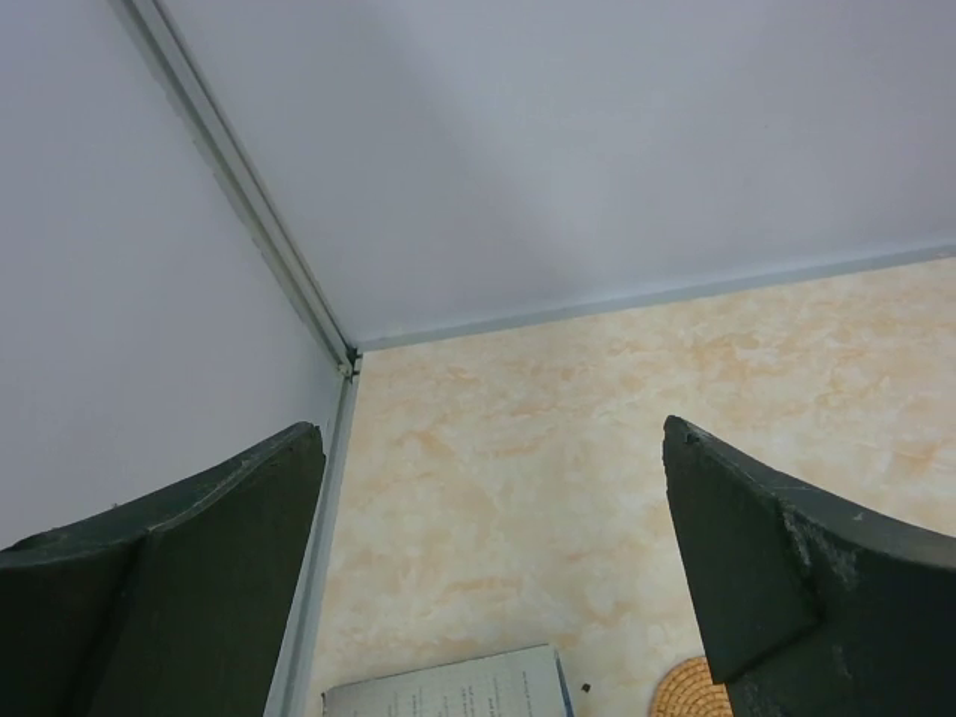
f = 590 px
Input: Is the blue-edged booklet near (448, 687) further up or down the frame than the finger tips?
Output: Down.
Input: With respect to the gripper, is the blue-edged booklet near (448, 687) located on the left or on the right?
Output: Left.
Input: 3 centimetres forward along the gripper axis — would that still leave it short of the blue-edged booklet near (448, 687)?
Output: Nope.
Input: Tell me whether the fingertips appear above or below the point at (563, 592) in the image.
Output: Above.
